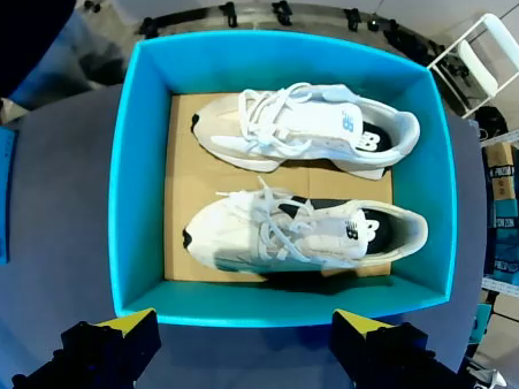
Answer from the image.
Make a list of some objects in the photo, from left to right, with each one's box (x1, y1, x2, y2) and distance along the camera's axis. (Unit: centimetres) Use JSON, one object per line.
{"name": "large blue box", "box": [108, 31, 457, 327], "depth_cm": 25.2}
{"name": "brown cardboard box", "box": [163, 93, 392, 282], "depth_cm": 33.3}
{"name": "white sneaker", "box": [183, 178, 427, 273], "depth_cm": 25.1}
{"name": "white sneaker", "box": [192, 83, 420, 180], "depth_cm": 25.3}

